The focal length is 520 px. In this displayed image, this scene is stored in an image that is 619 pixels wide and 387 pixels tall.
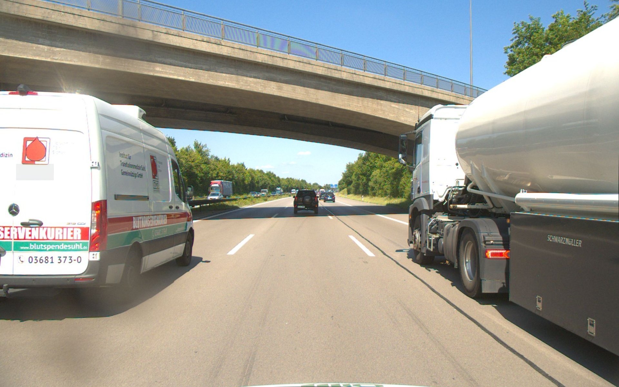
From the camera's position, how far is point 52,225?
15.7 feet

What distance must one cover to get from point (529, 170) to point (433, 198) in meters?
3.54

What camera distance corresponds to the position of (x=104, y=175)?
6.11 meters

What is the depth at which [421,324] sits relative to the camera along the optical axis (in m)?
6.16

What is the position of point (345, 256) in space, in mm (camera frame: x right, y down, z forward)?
(747, 1520, 12589)

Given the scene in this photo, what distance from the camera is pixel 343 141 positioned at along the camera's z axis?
47669 millimetres

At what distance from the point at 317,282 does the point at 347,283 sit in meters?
0.52

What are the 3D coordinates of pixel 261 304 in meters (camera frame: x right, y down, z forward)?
(-0.72, 1.48, 7.03)

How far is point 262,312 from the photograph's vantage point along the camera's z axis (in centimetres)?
664

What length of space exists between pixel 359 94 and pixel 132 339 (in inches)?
1106

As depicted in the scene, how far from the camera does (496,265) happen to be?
720 centimetres

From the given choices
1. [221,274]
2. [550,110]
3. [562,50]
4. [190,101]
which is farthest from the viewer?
[190,101]

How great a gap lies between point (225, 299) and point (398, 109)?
29.0m

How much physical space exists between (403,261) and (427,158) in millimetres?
2267

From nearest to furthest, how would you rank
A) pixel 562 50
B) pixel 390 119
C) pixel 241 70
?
1. pixel 562 50
2. pixel 241 70
3. pixel 390 119

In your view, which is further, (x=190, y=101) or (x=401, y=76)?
(x=401, y=76)

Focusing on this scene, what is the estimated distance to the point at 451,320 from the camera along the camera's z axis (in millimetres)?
6360

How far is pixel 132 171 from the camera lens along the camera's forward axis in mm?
7174

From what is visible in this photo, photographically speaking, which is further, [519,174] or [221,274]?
[221,274]

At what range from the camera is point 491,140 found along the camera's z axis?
25.6ft

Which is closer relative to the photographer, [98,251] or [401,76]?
[98,251]

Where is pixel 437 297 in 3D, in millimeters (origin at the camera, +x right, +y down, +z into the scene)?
(1807, 1511, 7680)

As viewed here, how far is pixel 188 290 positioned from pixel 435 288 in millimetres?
3928
